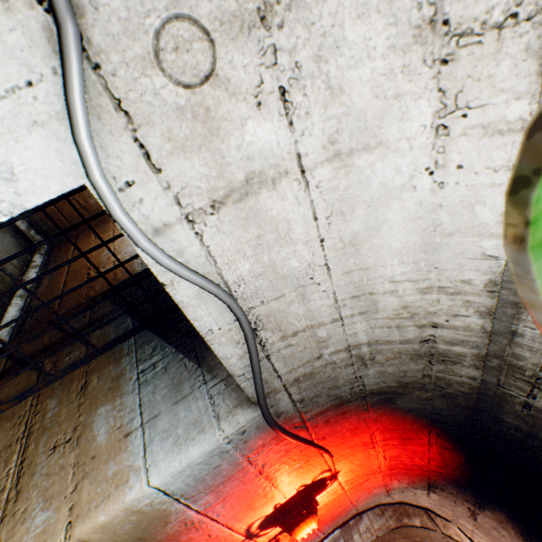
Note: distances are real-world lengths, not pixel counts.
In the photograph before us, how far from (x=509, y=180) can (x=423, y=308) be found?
84 centimetres

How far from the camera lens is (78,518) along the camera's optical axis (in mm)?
1203

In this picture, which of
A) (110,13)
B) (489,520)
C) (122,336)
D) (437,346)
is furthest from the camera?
(489,520)

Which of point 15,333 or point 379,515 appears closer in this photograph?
point 15,333

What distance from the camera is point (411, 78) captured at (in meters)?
0.59

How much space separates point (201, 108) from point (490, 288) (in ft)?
3.06

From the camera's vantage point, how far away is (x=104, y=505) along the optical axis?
1.21 metres

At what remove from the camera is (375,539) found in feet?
12.4

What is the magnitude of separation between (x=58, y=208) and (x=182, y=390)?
4.83 metres

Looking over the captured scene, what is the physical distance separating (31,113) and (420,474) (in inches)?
111

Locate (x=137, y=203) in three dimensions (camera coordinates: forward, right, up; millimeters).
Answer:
(703, -318, 163)

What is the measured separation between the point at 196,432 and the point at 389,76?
1.45 metres

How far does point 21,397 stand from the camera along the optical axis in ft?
6.00

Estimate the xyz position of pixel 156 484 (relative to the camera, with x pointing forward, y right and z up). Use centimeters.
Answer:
(123, -47, -89)

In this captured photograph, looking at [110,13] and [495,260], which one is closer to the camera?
[110,13]

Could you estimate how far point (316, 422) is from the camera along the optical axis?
152 cm

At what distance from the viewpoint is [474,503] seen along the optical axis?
207cm

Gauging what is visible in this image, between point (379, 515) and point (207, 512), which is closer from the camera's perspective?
point (207, 512)

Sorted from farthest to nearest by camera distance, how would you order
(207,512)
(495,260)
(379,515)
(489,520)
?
(379,515), (489,520), (207,512), (495,260)

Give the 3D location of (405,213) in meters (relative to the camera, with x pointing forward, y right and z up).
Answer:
(0.79, 0.37, 0.16)

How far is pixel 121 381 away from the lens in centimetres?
169

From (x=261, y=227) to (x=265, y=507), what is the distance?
1831 millimetres

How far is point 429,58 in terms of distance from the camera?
1.86ft
